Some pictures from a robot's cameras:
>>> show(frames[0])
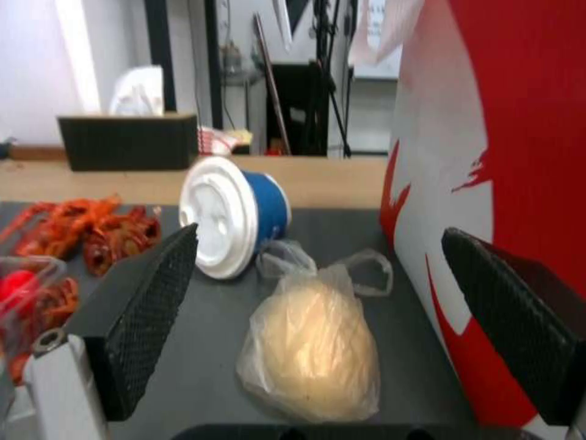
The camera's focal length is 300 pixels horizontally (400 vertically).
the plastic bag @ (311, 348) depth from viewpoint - 17.4 cm
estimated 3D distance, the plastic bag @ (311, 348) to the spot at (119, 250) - 22.5 cm
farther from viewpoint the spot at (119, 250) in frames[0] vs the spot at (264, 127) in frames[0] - the spot at (264, 127) in frames[0]
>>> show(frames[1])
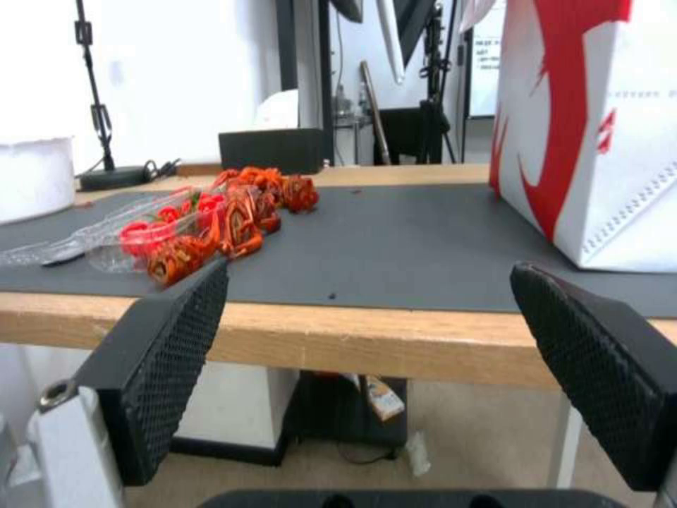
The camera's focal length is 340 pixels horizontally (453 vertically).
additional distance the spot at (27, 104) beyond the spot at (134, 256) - 68.9 cm
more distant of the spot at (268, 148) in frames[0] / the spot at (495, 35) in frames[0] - the spot at (268, 148) in frames[0]
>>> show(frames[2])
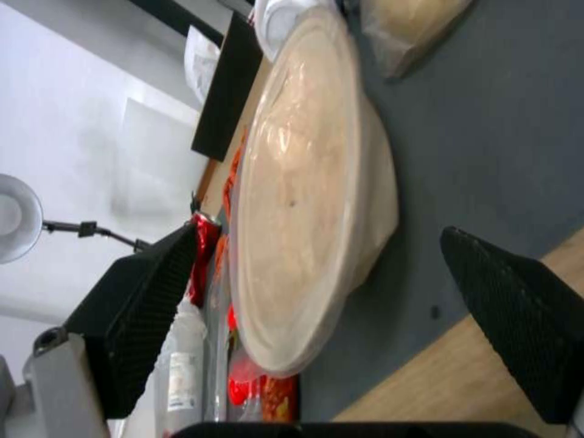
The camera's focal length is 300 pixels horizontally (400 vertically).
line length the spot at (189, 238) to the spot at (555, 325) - 11.2 cm
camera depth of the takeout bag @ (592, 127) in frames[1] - 23.6 cm
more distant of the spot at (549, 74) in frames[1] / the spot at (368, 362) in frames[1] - the spot at (549, 74) in frames[1]
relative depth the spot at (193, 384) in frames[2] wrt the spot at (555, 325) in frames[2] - 35.5 cm
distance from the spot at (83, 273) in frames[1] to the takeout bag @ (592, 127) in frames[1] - 42.5 cm
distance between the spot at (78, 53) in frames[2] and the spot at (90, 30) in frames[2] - 7.0 cm
